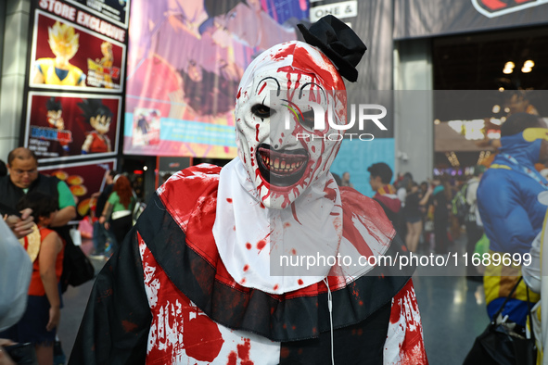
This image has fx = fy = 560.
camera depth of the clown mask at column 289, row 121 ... 86 centimeters
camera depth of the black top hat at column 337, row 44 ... 93 centimeters
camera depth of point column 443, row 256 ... 90 centimeters
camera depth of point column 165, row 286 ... 86 centimeters
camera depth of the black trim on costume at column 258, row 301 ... 83 centimeters
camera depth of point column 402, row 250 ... 92 centimeters
